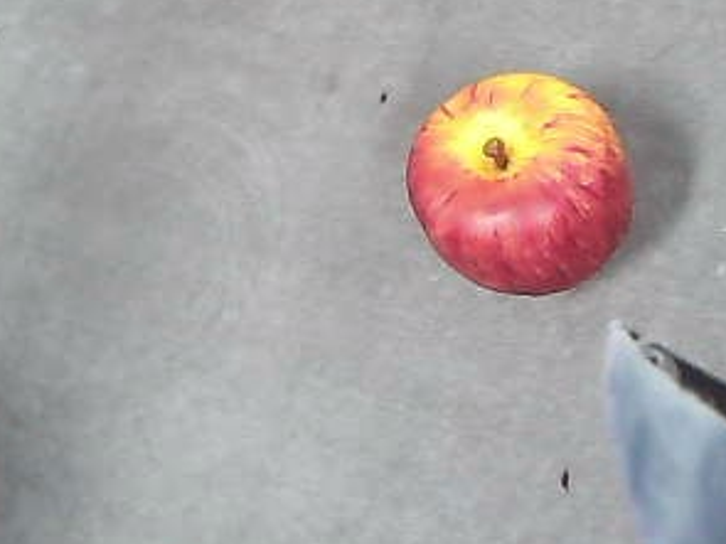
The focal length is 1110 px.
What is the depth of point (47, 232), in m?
0.49
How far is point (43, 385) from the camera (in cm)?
45.4
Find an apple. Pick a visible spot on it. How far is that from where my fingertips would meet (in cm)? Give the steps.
Where the fingertips would meet: at (260, 353), depth ≈ 13.4 cm
Apple: at (518, 183), depth ≈ 35.0 cm
Ahead = object depth − fingertip depth = 35.0 − 13.4 = 21.6 cm
Right of the fingertips ≈ 8.1 cm
Down from the fingertips ≈ -1.2 cm
Distance = √(ahead² + right² + down²) = √(21.6² + 8.1² + (-1.2)²) = 23.1 cm
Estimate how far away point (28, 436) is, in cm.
44.6
